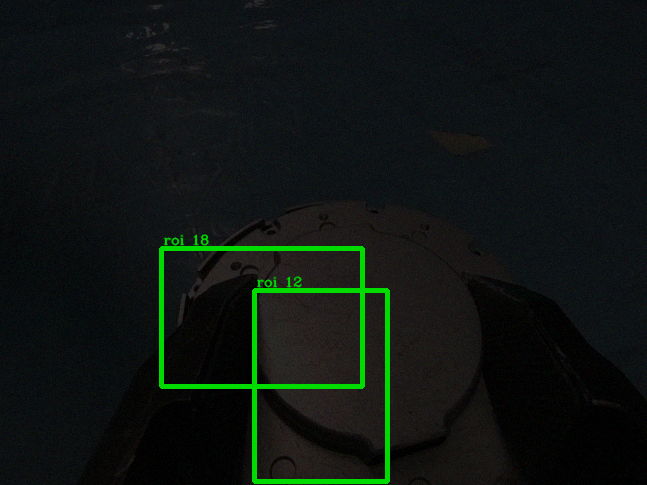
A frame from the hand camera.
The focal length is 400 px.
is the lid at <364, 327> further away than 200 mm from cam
No.
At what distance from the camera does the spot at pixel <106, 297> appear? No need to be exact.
The depth is 161 mm.
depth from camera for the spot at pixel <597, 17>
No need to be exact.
351 mm from the camera.
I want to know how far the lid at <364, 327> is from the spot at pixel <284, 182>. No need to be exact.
That's roughly 130 mm.
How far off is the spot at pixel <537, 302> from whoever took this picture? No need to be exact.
I'd say 81 mm.
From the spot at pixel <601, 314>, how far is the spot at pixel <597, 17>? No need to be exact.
Straight line: 336 mm.
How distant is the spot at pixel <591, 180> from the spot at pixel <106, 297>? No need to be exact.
It's about 231 mm.
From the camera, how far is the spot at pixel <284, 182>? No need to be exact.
208 mm, roughly.
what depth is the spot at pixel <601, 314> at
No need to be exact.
It's 147 mm away.
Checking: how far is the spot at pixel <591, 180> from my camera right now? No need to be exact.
Its depth is about 198 mm.
